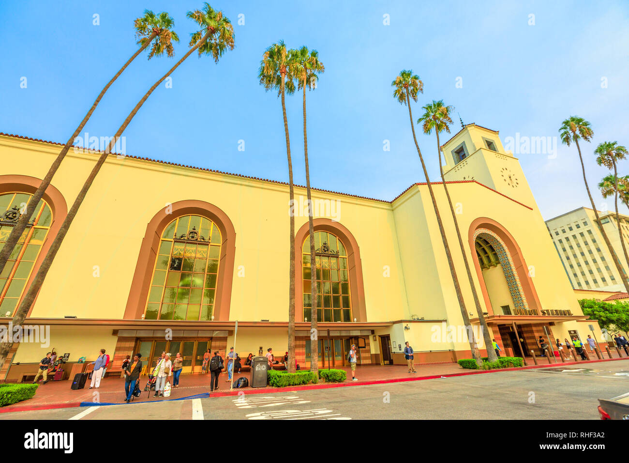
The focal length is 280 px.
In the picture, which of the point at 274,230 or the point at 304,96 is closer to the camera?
the point at 304,96

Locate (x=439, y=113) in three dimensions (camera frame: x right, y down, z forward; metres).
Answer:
(9.83, -9.30, 21.92)

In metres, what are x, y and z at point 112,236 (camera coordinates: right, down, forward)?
(-13.68, 0.31, 18.77)

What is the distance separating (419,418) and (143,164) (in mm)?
23659

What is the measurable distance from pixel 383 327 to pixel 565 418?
58.0ft

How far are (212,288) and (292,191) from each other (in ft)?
32.1

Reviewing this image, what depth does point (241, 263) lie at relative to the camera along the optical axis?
2111 centimetres

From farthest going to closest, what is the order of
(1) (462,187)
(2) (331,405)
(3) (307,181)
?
(1) (462,187) > (3) (307,181) > (2) (331,405)

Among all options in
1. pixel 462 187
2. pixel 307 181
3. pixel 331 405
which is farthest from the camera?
pixel 462 187

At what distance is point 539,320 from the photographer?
2266 cm

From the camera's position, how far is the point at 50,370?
1505cm

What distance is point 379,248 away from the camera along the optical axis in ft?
86.6

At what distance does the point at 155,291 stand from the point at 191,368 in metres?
5.80

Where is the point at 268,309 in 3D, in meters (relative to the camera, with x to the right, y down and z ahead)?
(-3.40, 5.81, 20.64)

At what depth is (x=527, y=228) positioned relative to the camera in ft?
96.1

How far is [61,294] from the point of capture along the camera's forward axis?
1641 centimetres

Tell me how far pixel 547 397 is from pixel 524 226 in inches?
1050

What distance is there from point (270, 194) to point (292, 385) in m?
16.0

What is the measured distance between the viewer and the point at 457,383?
39.0ft

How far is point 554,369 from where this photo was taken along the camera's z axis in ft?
52.3

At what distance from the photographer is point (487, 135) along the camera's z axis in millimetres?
39000

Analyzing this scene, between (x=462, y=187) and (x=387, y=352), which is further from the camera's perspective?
(x=462, y=187)

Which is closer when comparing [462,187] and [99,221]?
[99,221]
